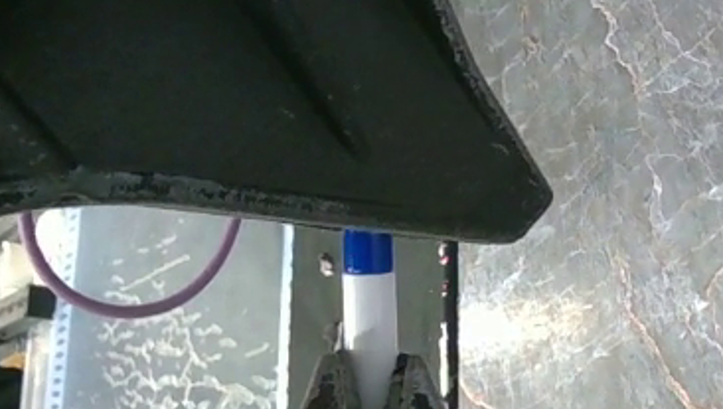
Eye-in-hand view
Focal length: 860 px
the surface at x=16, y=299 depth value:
77.2 centimeters
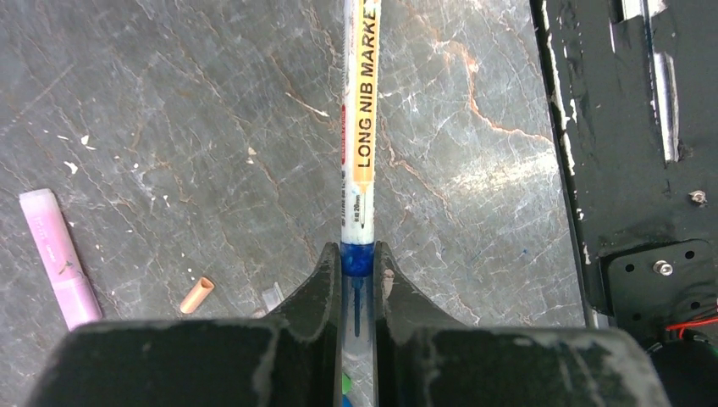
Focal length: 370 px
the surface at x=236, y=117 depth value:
26.2 centimeters
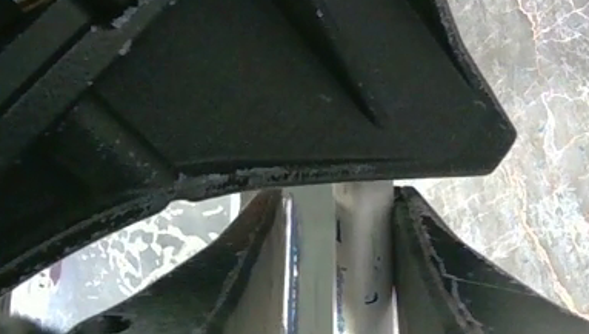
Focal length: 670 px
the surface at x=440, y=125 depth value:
13.3 centimeters
